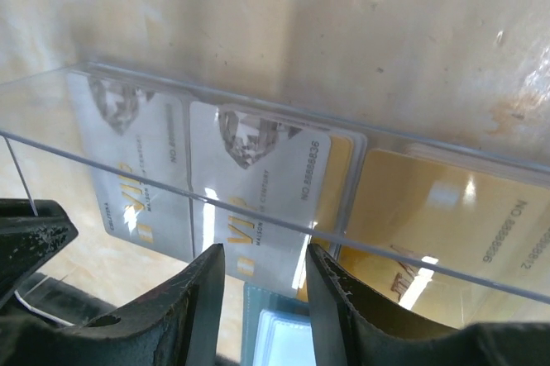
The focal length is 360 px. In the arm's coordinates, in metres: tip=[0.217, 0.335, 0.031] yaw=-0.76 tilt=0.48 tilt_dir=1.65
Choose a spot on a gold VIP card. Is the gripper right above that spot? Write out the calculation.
Gold VIP card: pixel (131, 119)
Going straight down, the gripper lands at: (271, 240)
Offset right in the image: about -0.060 m
Offset up in the image: about 0.047 m
Image right, in the arm's axes = (cos(yaw), sin(yaw)) = (cos(-0.76), sin(-0.76)) = (0.725, -0.689)
Image up, in the arm's axes = (-sin(yaw), cos(yaw)) = (0.689, 0.725)
Move = offset right * image right + offset up * image up = -0.060 * (0.725, -0.689) + 0.047 * (0.689, 0.725) = (-0.011, 0.075) m
Target = tip + move = (0.217, 0.335) + (-0.011, 0.075) = (0.206, 0.410) m
Distance to move = sqrt((-0.011)^2 + 0.075^2) = 0.076 m
Lined up (within 0.02 m)? 0.076 >= 0.02, so no
